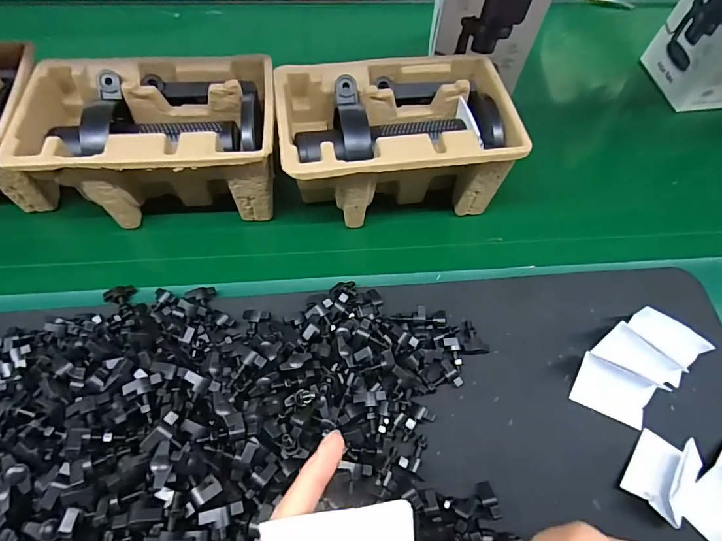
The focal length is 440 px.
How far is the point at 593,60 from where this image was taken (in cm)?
129.0

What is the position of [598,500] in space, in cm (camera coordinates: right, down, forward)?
(18.6, 17.9, 33.8)

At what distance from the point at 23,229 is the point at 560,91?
146.6cm

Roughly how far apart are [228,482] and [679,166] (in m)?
0.81

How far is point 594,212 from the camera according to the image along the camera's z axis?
2.597 feet

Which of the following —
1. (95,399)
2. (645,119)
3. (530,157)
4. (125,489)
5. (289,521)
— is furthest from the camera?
(530,157)

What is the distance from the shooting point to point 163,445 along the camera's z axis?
10.25 inches

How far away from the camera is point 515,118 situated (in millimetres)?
409

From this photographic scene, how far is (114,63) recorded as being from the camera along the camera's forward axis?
43.2cm

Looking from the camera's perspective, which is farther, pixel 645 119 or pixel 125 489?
pixel 645 119

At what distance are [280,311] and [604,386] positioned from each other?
29.5cm

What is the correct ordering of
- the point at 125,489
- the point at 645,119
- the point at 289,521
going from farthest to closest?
the point at 645,119 → the point at 125,489 → the point at 289,521

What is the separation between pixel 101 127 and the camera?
393 millimetres

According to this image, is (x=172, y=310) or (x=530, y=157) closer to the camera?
(x=172, y=310)

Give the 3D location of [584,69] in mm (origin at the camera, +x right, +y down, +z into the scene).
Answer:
(680, -611, 1322)

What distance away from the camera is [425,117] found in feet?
1.49

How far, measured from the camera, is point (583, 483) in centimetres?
34.5

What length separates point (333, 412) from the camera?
0.34 m

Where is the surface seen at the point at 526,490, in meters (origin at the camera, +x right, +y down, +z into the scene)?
(0.131, 0.174, 0.343)

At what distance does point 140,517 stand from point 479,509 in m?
0.23

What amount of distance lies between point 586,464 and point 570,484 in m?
0.02

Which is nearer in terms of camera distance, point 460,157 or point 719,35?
point 460,157

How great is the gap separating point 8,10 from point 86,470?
0.82m
